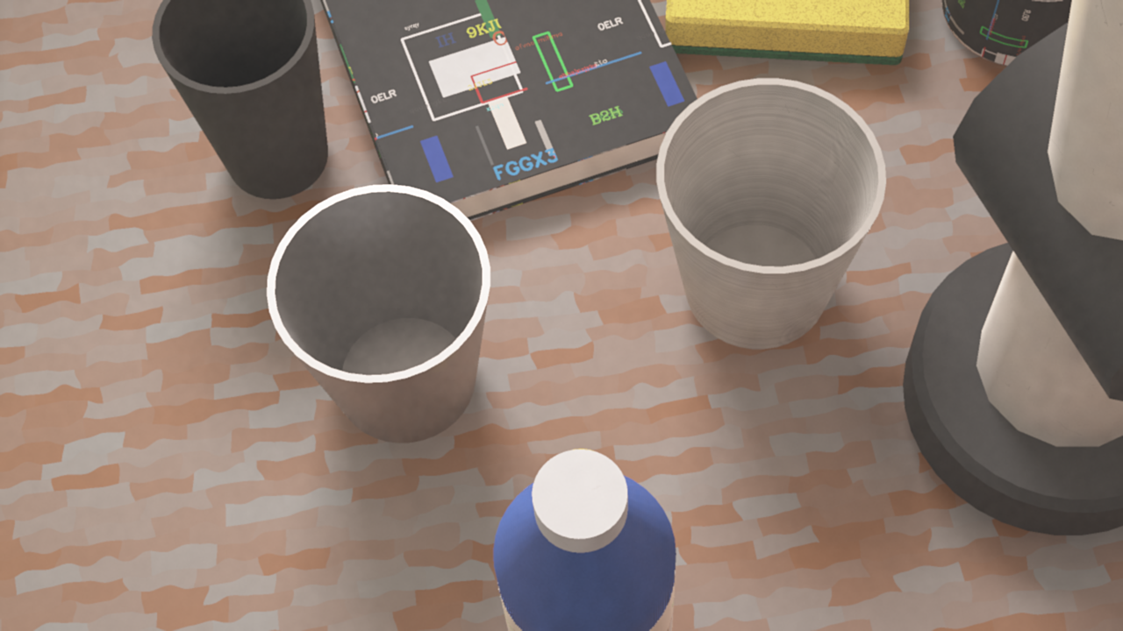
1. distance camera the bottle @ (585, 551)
55.7 centimeters
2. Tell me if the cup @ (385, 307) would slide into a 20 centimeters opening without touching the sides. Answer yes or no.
yes
